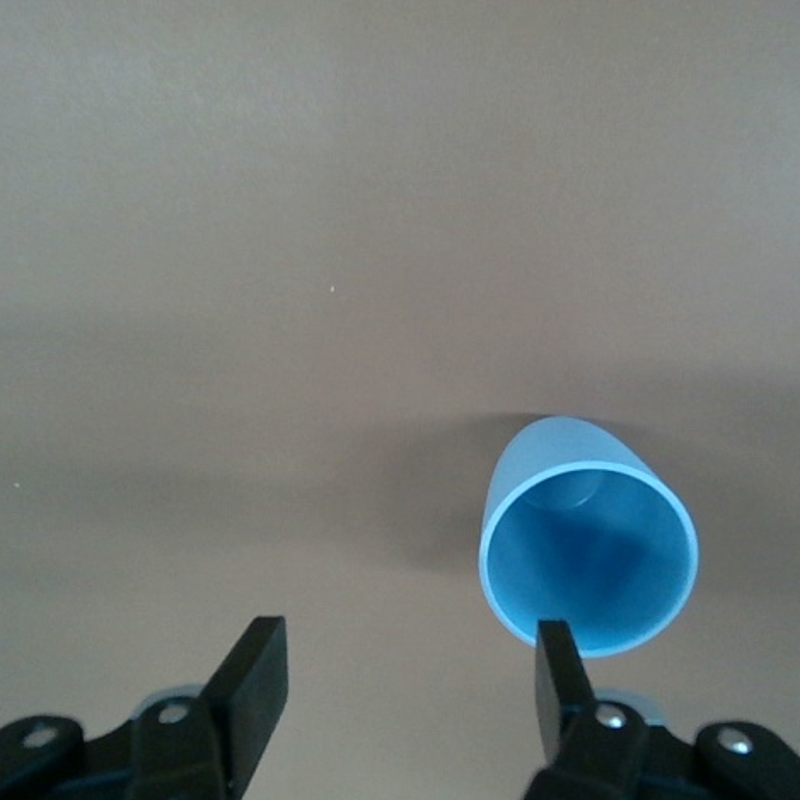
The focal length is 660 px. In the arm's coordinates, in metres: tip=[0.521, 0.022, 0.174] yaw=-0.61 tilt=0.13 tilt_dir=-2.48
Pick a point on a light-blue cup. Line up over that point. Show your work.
Light-blue cup: pixel (587, 541)
Spot straight below the gripper: (445, 447)
Gap right in the picture ~ 0.067 m
Gap up in the picture ~ -0.036 m
Picture right, in the arm's axes = (cos(yaw), sin(yaw)) = (cos(-0.61), sin(-0.61)) = (0.820, -0.573)
Picture up, in the arm's axes = (-sin(yaw), cos(yaw)) = (0.573, 0.820)
Move = gap right * picture right + gap up * picture up = 0.067 * (0.820, -0.573) + (-0.036) * (0.573, 0.820) = (0.034, -0.068) m
New position = tip + move = (0.521, 0.022) + (0.034, -0.068) = (0.555, -0.046) m
Length of the move = sqrt(0.034**2 + (-0.068)**2) = 0.076 m
Lined up before the move (within 0.02 m)? 0.076 >= 0.02, so no
